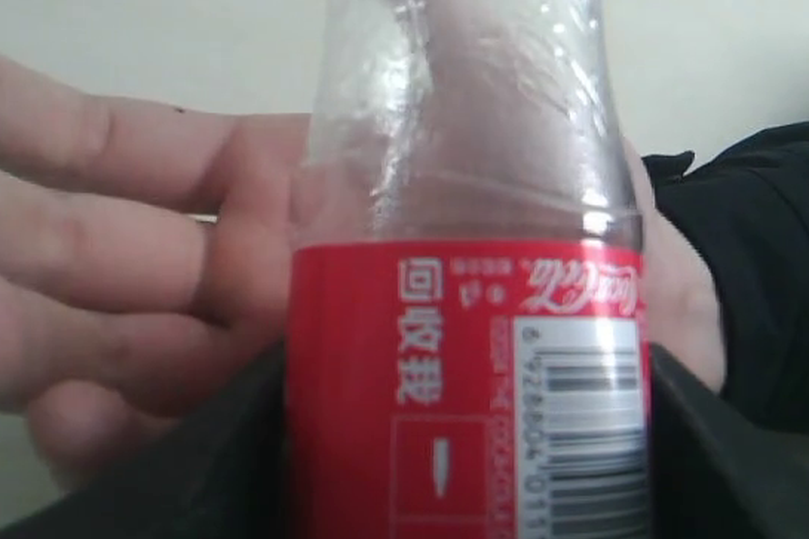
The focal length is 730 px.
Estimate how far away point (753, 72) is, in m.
0.453
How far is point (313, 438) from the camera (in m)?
0.086
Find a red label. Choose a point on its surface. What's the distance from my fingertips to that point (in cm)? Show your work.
Where the fingertips would meet: at (478, 393), depth ≈ 12.0 cm
Red label: at (468, 379), depth ≈ 8.2 cm
Forward = object depth − fingertip depth = 8.2 − 12.0 = -3.8 cm
Right of the fingertips ≈ -0.2 cm
Down from the fingertips ≈ -1.2 cm
Straight-line distance = √(forward² + right² + down²) = √((-3.8)² + (-0.2)² + (-1.2)²) = 4.0 cm
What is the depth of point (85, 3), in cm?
24.0
